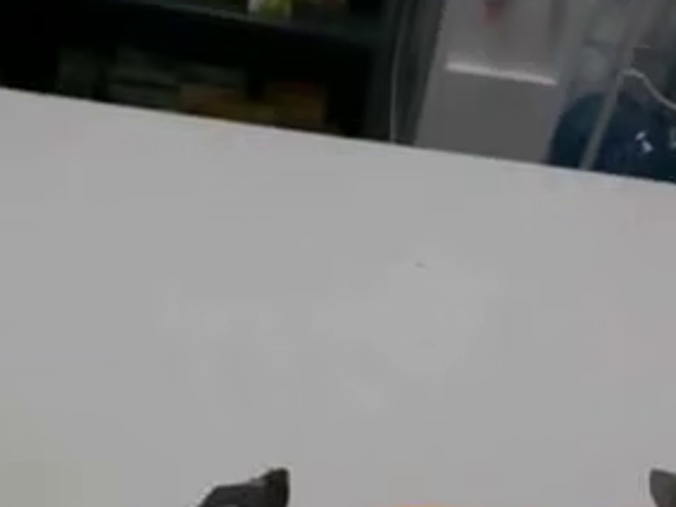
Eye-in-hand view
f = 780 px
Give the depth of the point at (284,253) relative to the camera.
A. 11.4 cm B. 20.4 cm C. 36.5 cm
C
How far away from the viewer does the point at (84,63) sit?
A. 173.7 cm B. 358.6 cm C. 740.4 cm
A
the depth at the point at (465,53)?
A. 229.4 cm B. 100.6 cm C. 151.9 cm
C
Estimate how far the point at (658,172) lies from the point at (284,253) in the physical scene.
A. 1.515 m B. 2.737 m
A
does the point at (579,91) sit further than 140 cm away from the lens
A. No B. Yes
B
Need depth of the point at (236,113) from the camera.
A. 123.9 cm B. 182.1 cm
B
